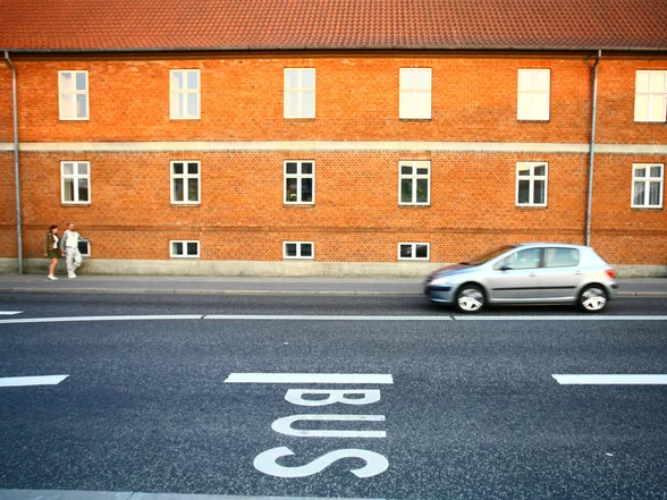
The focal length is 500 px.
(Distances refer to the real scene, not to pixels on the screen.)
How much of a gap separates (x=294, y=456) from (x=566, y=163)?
55.7ft

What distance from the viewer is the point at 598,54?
17379 millimetres

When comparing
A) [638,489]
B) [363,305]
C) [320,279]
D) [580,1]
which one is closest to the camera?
[638,489]

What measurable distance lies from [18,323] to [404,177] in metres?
12.7

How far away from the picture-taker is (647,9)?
1996cm

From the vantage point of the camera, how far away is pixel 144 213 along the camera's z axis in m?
18.7

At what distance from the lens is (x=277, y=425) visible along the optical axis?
4.88 meters

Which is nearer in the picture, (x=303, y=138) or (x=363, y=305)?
(x=363, y=305)

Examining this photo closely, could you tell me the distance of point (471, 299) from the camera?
1134cm

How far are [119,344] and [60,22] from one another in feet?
59.1

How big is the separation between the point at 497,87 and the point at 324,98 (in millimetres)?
6185

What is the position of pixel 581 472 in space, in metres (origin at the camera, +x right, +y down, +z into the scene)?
(1.95, 1.75, 3.94)

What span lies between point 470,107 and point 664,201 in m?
7.76

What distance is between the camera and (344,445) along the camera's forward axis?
4.44 metres

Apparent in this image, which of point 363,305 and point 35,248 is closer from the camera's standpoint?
point 363,305

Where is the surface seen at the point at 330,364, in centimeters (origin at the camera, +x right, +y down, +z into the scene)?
(-4, 161, 704)

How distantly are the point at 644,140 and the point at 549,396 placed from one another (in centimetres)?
1603

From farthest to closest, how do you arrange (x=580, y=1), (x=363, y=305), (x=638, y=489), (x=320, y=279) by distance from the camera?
(x=580, y=1), (x=320, y=279), (x=363, y=305), (x=638, y=489)

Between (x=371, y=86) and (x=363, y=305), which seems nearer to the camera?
(x=363, y=305)

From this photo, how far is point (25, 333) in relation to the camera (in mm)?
8995

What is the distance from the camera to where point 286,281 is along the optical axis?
1673 centimetres

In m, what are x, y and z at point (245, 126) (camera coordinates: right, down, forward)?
(-3.21, -4.52, 18.33)

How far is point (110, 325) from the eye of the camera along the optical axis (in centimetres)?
972
